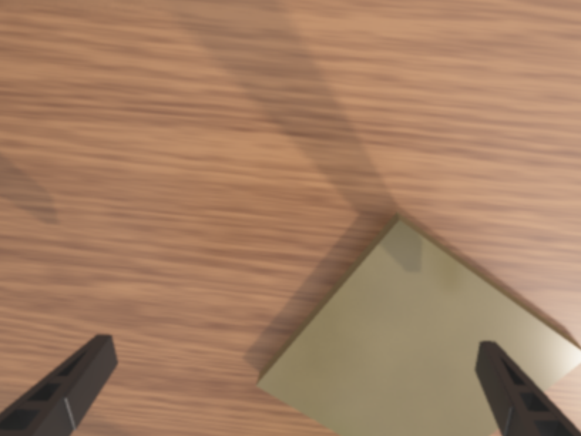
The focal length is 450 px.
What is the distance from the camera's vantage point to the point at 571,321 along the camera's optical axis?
14.8cm

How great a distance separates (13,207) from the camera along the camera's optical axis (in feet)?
0.518

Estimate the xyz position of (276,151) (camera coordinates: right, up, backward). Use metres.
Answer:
(-0.004, 0.020, -0.139)

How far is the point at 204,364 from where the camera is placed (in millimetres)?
173

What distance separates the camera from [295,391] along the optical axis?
0.164 meters

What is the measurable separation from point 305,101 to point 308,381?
98 mm

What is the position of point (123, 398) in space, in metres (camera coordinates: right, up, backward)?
(-0.067, -0.073, -0.184)

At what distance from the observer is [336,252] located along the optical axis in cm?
14.9

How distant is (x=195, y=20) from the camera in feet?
0.422

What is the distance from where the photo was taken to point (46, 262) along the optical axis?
6.48 inches

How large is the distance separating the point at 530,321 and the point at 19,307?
0.182m

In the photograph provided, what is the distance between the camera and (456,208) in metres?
0.139

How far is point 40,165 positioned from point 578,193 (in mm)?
170

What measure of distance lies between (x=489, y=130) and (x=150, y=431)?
175 millimetres
